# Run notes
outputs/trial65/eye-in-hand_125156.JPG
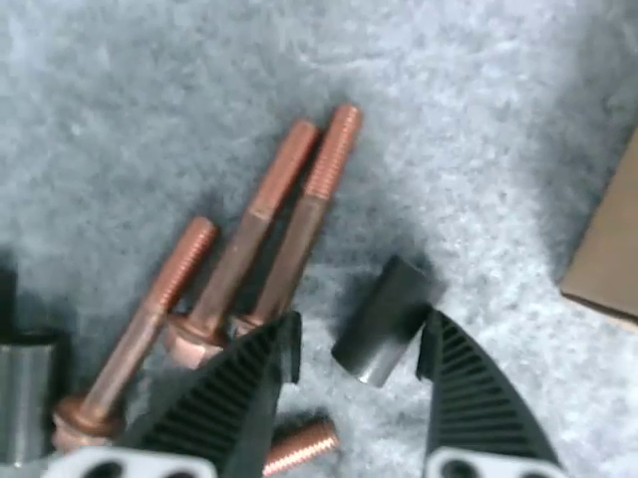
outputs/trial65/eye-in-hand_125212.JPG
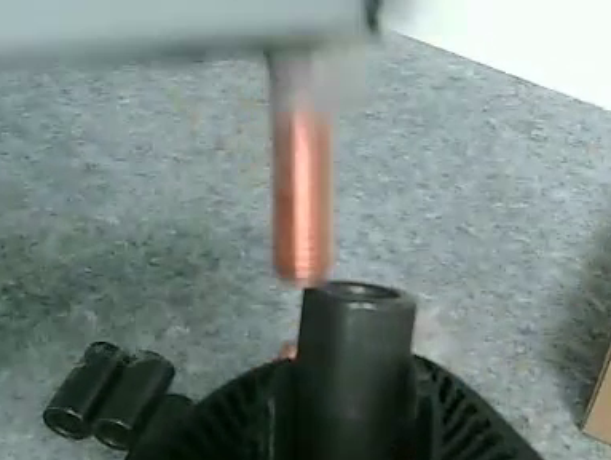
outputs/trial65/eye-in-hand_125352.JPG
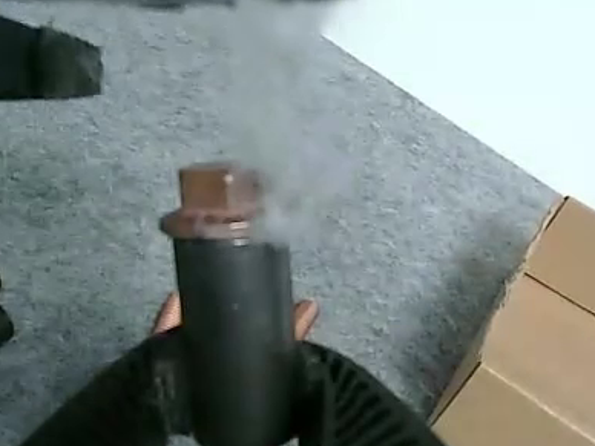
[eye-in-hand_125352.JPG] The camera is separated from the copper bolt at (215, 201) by 113 millimeters.
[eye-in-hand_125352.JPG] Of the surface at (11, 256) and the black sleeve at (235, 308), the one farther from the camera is the surface at (11, 256).
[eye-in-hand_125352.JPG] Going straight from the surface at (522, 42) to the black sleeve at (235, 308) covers 395 millimeters.
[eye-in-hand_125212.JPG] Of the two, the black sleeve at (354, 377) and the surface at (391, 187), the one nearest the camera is the black sleeve at (354, 377).
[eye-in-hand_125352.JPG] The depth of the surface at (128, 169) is 331 millimeters.
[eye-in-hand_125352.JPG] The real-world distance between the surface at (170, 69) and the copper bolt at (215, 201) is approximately 323 millimeters.
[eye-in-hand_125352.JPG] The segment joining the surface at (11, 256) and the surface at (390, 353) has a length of 160 millimeters.
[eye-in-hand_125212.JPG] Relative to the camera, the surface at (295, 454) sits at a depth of 113 millimeters.
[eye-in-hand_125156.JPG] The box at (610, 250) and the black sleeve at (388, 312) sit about 63 millimeters from each other.
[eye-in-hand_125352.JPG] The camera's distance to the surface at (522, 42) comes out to 450 millimeters.
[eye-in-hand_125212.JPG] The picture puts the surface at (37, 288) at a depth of 331 millimeters.
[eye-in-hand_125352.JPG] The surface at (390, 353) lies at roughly 297 millimeters from the camera.
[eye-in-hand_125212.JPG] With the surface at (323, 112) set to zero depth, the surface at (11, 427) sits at 168 millimeters.
